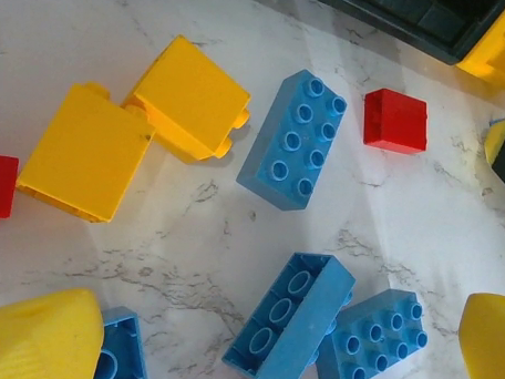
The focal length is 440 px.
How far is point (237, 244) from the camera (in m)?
0.208
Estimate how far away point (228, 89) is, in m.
0.177
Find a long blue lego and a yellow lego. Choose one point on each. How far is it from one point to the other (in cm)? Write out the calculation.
Long blue lego: at (274, 349), depth ≈ 17.8 cm
Yellow lego: at (193, 102), depth ≈ 16.9 cm
Gap in the image plane ≈ 10.5 cm
Depth gap = 17.8 − 16.9 = 0.9 cm
Distance = √(gap in the image plane² + depth gap²) = √(10.5² + 0.9²) = 10.5 cm
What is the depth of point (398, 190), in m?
0.271
